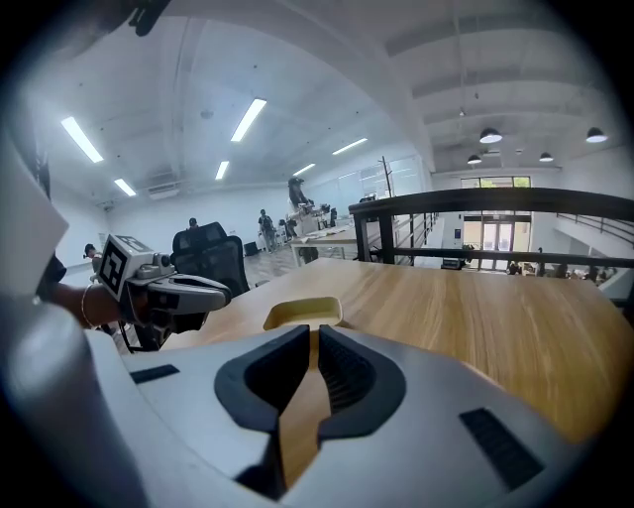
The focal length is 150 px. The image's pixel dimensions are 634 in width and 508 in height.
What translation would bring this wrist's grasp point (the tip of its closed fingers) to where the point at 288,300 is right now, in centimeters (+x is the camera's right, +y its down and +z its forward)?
(-8.0, 10.5, 36.3)

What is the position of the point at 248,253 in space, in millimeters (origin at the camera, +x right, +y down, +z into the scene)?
(-2511, 69, 5303)

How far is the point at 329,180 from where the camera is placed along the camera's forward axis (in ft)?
18.827

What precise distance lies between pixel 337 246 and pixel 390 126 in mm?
4683

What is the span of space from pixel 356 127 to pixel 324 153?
1.486 meters

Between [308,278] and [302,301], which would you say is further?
[308,278]

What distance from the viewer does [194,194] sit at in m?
4.006

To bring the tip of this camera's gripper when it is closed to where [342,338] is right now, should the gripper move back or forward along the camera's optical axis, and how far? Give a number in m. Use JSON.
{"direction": "back", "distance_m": 0.023}

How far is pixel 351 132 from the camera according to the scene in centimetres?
403.8

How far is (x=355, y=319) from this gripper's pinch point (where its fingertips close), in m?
0.260

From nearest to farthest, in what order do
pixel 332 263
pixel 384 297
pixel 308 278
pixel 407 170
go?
pixel 384 297 → pixel 308 278 → pixel 332 263 → pixel 407 170

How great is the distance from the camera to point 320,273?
63.6 cm

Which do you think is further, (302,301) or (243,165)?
(243,165)

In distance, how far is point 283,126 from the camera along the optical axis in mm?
3289

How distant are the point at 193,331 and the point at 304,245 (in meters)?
1.290

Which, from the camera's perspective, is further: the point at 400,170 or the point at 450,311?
the point at 400,170

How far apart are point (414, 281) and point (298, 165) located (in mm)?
6372

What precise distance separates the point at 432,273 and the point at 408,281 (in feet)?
0.330

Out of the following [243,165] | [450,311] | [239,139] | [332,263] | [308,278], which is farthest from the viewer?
[243,165]

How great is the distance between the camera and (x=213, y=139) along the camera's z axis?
2.791 m

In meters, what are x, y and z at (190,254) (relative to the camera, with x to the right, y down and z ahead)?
(-0.814, 0.019, 0.809)

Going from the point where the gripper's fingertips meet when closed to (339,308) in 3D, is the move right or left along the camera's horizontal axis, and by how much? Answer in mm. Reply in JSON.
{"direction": "right", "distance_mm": 61}

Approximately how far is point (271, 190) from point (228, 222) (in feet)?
7.240

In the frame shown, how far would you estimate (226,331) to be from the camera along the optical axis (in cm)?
35.4

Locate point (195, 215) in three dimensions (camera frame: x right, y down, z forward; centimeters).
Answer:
(-393.7, -118.0, 407.4)

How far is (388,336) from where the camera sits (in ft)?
0.822

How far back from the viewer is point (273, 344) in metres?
0.069
